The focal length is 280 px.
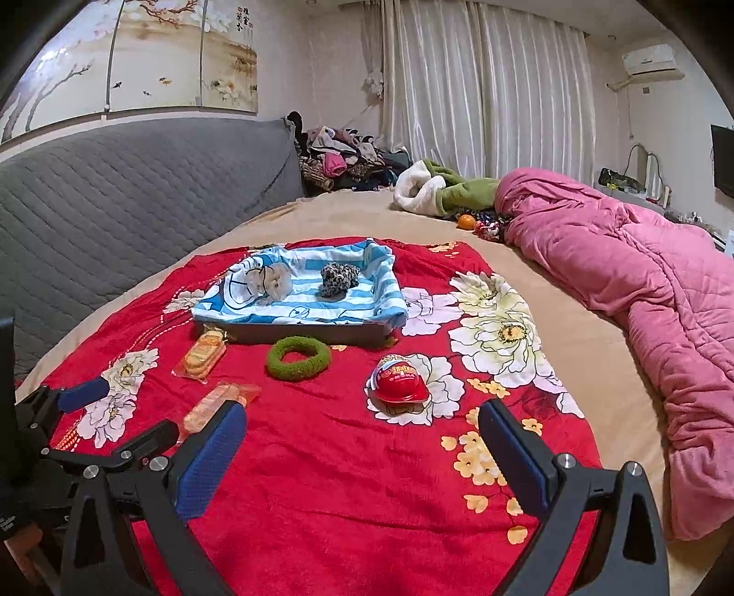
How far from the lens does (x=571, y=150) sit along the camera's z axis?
6.067ft

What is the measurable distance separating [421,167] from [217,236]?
93.6 centimetres

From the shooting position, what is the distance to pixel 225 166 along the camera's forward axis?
1047mm

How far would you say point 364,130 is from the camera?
2.29m

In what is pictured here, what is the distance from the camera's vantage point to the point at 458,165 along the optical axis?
2213 millimetres

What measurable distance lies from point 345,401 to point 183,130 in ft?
4.09

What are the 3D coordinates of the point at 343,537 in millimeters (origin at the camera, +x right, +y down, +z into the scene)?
(-16, 161, 164)

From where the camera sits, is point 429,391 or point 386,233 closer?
point 429,391

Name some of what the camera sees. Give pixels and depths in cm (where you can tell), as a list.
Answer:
- red toy helmet (398,382): 26.9 cm
- green ring (298,358)

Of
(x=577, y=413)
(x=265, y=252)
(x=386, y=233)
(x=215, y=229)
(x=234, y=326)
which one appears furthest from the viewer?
(x=215, y=229)

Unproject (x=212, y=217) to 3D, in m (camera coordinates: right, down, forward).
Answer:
(-0.642, -0.437, 1.009)

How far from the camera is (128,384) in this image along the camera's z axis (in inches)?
11.55

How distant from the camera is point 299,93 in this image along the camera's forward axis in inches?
75.13

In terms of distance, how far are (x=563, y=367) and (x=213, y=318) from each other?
0.51 metres

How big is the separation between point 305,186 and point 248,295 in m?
1.58

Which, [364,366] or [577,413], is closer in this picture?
[577,413]

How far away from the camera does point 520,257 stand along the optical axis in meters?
0.65

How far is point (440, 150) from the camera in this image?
2.18 metres
